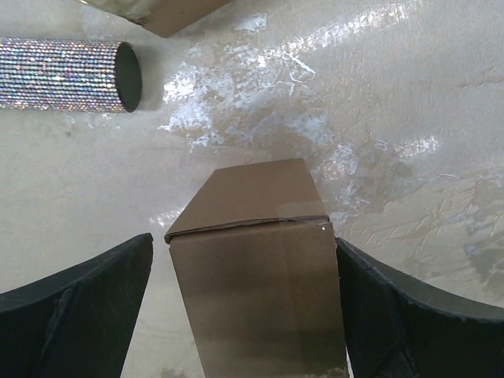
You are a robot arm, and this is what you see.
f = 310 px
Of the glittery cylinder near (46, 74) and the taped box near (253, 247), the fingertips are closer to the taped box.
